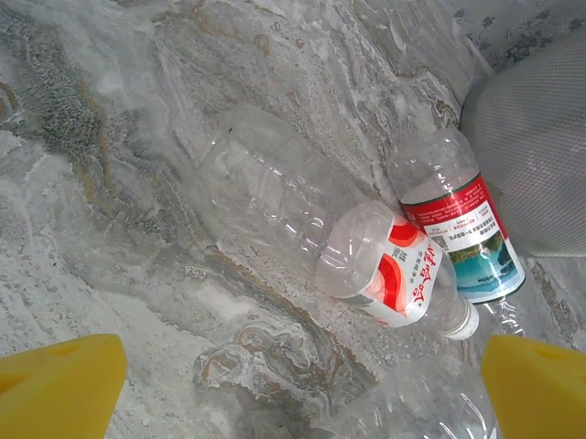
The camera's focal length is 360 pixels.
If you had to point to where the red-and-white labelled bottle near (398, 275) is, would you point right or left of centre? right
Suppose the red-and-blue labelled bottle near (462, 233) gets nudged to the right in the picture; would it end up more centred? no
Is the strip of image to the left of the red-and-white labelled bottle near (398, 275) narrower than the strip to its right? no
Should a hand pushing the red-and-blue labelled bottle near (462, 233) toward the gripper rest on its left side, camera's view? no
